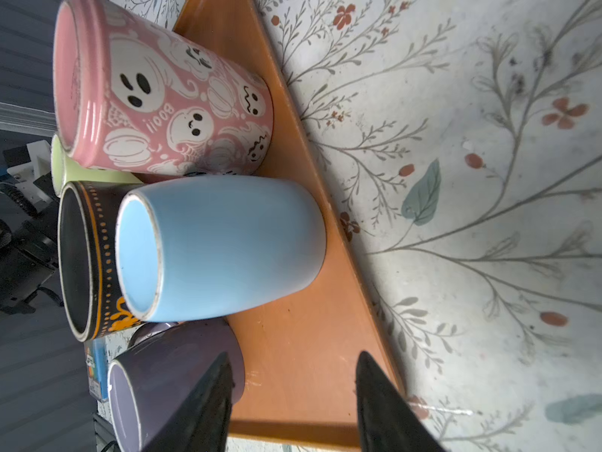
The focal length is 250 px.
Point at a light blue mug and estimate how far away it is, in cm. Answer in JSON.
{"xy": [220, 240], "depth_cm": 11.8}
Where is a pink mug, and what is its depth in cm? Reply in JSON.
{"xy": [160, 109], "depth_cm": 13.7}
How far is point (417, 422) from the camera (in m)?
0.06
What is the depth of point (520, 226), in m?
0.11
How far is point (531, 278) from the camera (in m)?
0.11
